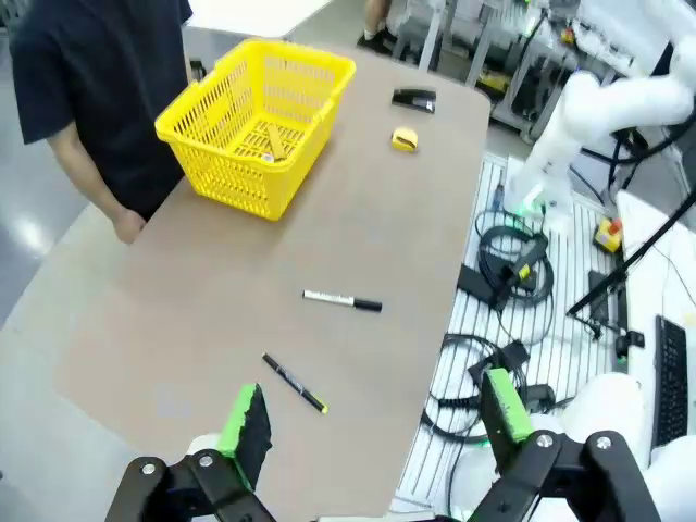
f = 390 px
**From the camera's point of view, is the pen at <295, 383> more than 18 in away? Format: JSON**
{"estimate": true}

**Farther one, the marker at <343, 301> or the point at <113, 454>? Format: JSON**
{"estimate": "point at <113, 454>"}

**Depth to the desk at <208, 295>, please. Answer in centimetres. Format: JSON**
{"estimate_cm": 64.6}

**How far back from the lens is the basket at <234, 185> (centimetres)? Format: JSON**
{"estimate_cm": 64.7}

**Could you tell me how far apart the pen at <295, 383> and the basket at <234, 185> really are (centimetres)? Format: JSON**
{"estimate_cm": 34.3}

